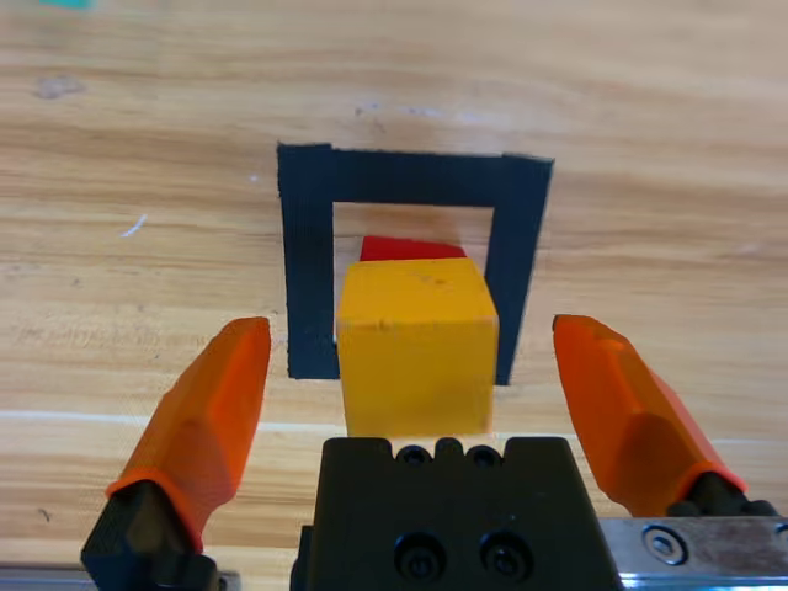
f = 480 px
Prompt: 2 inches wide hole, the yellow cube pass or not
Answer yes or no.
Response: Yes.

